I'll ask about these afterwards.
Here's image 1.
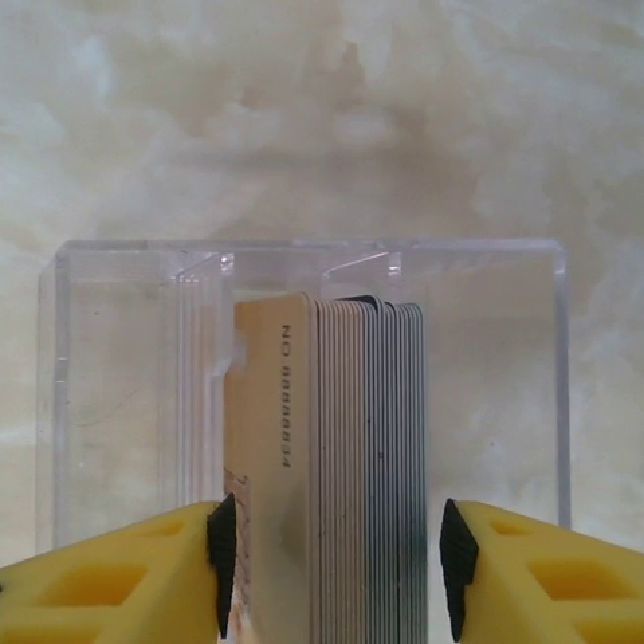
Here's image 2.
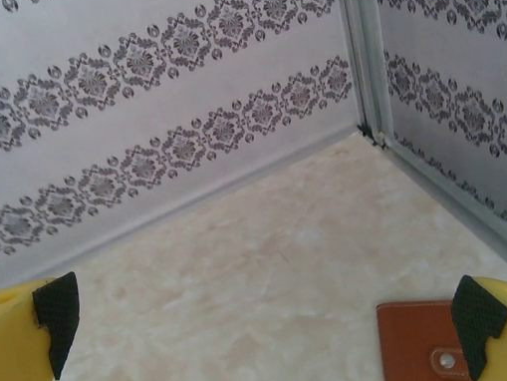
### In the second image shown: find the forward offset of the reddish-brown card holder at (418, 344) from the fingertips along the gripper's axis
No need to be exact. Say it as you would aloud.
Fifteen centimetres.

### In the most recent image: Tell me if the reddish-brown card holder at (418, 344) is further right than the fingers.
Yep.

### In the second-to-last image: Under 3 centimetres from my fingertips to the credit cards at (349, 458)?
Yep.

